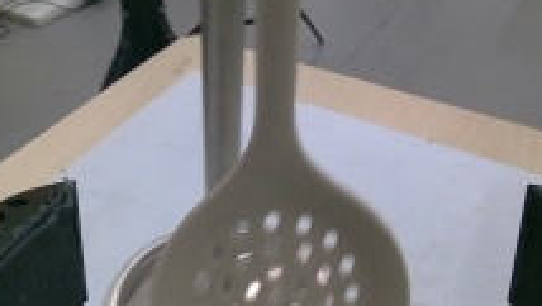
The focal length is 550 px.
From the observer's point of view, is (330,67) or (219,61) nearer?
(219,61)

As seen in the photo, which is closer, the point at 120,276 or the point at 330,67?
the point at 120,276

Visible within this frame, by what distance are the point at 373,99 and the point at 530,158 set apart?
161 mm

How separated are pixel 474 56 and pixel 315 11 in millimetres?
676

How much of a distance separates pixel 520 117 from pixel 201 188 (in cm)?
162.9

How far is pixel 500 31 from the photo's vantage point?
7.596 ft

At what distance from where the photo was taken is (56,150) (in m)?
0.488

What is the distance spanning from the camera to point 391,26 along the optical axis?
2.297m

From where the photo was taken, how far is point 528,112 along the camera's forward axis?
72.70 inches

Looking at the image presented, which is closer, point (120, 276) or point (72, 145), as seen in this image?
point (120, 276)

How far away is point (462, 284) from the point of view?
1.232 ft

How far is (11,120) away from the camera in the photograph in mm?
1588

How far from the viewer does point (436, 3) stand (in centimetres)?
250.5

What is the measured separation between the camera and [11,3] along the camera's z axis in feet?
6.988

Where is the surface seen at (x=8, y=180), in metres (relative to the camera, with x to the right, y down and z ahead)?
(-0.221, 0.024, 0.452)

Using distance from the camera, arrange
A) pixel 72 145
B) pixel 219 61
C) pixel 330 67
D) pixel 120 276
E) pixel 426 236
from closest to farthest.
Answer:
pixel 219 61
pixel 120 276
pixel 426 236
pixel 72 145
pixel 330 67

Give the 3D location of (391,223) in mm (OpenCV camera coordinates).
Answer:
(91, 54, 420)

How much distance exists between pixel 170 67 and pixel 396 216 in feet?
1.037

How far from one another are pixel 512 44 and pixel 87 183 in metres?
2.142

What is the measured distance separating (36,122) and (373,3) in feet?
5.065

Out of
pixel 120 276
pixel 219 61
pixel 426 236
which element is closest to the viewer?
pixel 219 61

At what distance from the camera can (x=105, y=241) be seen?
0.386m

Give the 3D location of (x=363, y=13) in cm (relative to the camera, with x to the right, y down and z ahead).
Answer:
(38.6, -58.6, 238.9)
